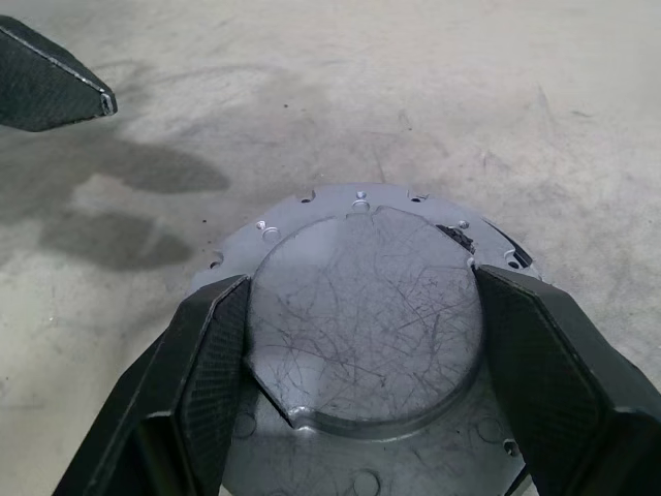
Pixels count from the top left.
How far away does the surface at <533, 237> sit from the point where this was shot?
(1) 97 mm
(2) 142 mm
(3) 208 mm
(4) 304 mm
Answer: (2) 142 mm
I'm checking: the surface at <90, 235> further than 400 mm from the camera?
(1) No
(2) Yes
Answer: (1) No
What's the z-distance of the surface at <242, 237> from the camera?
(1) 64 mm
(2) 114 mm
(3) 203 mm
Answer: (2) 114 mm
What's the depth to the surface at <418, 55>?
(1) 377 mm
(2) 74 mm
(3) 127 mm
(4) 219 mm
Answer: (4) 219 mm
